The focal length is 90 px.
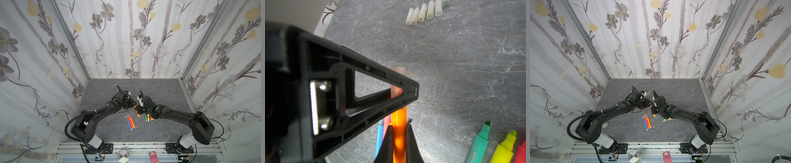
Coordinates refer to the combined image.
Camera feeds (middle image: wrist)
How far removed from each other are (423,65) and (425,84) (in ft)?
0.14

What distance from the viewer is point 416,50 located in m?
0.23

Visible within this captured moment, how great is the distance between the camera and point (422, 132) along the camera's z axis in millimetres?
183

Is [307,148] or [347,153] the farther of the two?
[347,153]

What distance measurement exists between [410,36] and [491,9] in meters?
0.16

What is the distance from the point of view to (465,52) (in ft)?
0.59

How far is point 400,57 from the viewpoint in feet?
0.79

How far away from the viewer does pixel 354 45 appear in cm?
33.3

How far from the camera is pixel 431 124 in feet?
0.59

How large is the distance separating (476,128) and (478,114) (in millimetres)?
21

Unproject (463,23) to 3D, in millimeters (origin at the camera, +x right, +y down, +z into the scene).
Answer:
(134, -105, 191)

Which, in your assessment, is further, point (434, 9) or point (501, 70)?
point (434, 9)

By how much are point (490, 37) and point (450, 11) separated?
97 millimetres

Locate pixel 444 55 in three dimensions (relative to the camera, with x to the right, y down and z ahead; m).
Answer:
(0.097, -0.044, 0.195)

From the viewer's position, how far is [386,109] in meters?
0.08

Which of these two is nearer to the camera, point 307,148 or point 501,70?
point 307,148

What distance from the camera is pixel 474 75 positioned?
166mm

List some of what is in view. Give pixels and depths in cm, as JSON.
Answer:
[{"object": "loose caps", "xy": [423, 12], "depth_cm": 22.4}, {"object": "orange pen", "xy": [399, 141], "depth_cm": 7.4}]
